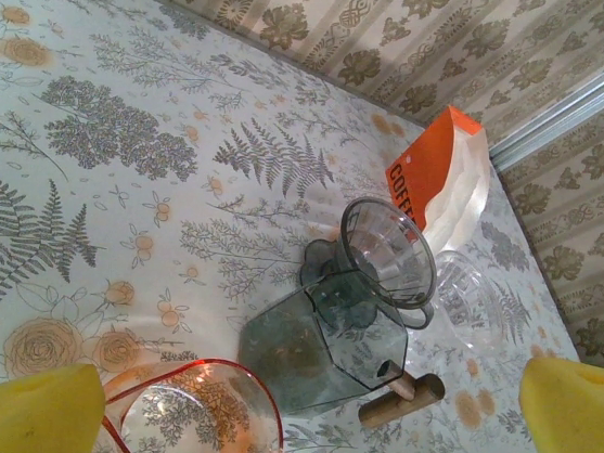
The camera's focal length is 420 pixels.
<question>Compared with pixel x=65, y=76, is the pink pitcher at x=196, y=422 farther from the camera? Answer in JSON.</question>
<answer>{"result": false}</answer>
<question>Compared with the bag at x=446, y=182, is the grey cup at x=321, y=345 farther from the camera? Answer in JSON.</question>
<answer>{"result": false}</answer>
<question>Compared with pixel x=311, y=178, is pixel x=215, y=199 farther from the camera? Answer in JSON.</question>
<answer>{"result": false}</answer>
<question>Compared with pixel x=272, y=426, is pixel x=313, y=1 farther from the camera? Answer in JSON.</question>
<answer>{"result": true}</answer>
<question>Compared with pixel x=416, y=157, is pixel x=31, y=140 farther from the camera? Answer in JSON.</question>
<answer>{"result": false}</answer>
